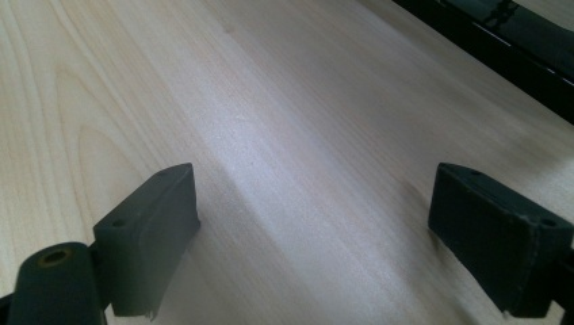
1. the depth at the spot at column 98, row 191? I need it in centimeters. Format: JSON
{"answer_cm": 10.9}
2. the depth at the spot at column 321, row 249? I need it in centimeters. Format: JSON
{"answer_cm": 9.7}
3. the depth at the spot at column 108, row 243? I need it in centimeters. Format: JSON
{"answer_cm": 5.8}
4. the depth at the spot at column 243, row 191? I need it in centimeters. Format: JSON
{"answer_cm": 10.8}
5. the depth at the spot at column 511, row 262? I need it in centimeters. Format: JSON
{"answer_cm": 6.2}
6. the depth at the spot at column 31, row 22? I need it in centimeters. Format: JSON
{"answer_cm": 15.7}
